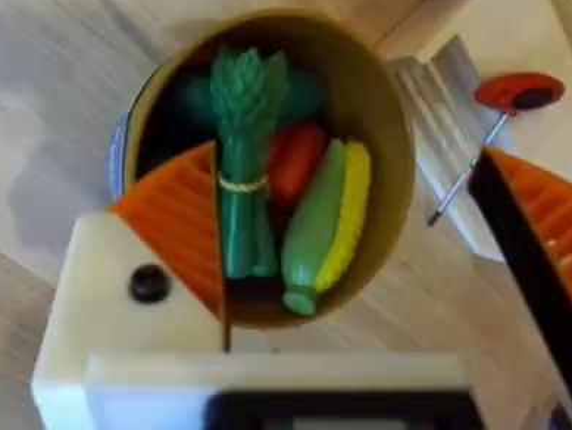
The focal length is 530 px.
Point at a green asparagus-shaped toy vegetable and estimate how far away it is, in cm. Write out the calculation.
Location: (249, 78)
Edge pixels: (249, 50), (249, 276)
Size in the image = 276 − 50 = 226 px
Physical size ≈ 10.6 cm
Depth = focal length × physical size ÷ size in the image = 530 × 10.6 ÷ 226 = 24.9 cm
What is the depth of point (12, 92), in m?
0.29
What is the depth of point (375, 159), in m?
0.28
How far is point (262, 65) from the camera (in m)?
0.24
